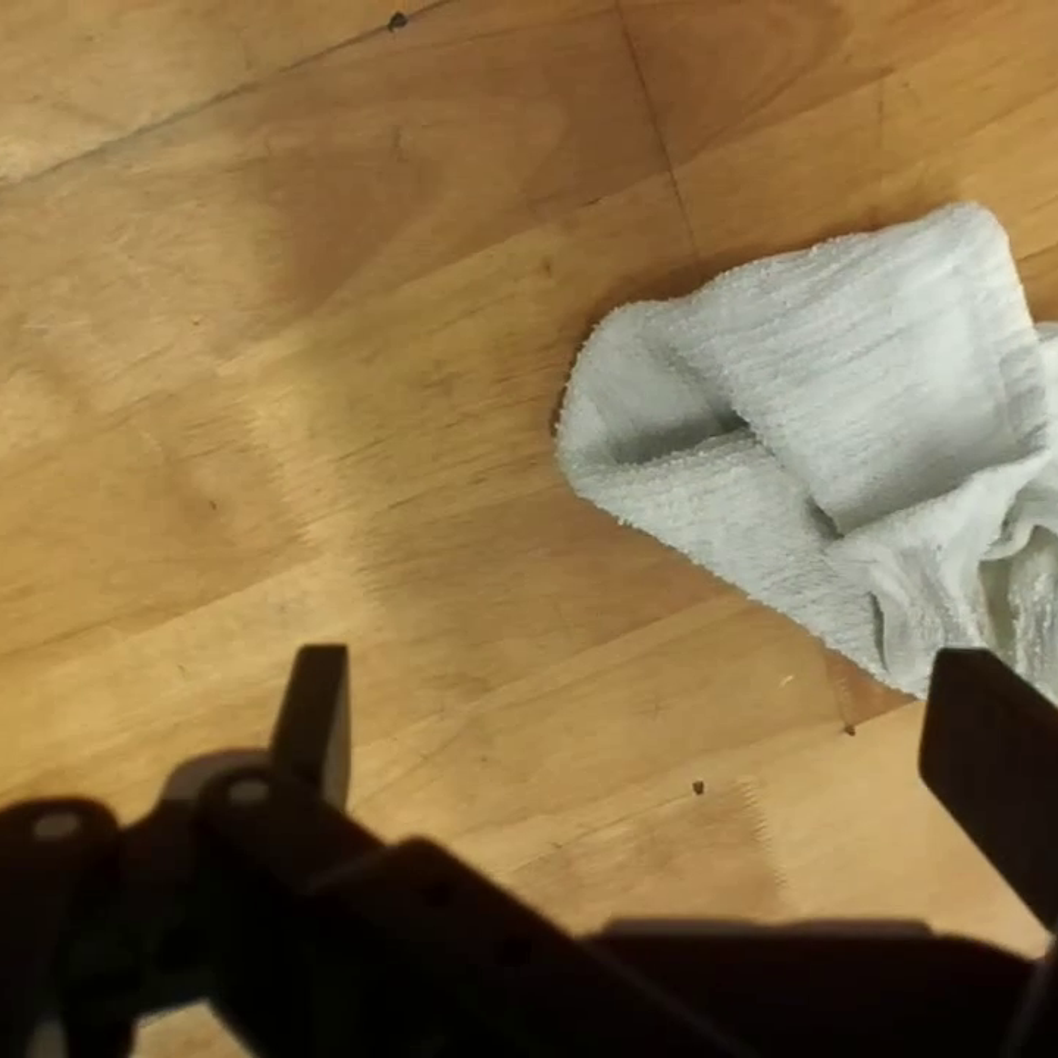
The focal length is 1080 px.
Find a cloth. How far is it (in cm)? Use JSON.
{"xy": [861, 397], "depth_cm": 34.8}
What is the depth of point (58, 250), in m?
0.348
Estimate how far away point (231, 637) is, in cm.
39.3
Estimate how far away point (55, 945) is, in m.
0.091
